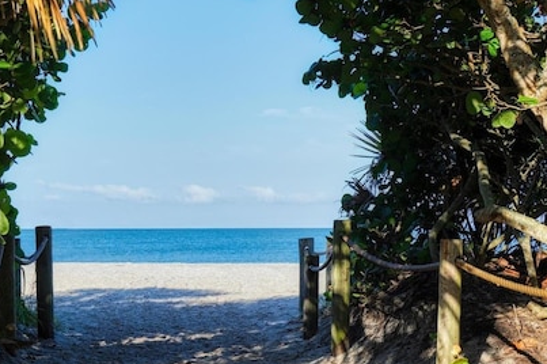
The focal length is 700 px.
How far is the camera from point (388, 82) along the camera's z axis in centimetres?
585

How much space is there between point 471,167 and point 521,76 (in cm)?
281

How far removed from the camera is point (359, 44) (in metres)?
4.84

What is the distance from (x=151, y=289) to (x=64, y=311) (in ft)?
11.5

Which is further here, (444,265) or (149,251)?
(149,251)

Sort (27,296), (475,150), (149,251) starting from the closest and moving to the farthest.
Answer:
(475,150)
(27,296)
(149,251)

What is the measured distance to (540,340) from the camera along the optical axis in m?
5.24

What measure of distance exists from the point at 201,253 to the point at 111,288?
47.4 meters

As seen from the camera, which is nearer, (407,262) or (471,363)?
(471,363)

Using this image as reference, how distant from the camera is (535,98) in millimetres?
3849

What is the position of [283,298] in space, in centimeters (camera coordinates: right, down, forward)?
(17, 209, 1251)

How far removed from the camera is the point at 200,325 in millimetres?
9302

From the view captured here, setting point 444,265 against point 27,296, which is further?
point 27,296

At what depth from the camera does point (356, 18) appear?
4841 millimetres

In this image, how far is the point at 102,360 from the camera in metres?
6.80

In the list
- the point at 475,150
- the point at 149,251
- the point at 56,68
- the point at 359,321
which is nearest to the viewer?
the point at 56,68

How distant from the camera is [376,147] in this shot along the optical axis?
24.2 feet

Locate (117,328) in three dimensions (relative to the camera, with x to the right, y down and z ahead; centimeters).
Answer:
(-204, 191, 890)

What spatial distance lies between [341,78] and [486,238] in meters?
2.35

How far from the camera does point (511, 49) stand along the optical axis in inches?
157

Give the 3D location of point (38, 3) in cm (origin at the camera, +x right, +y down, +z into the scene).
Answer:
(-103, -78, 302)

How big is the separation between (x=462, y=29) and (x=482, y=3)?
4.06 ft

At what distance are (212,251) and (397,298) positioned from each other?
55.4m
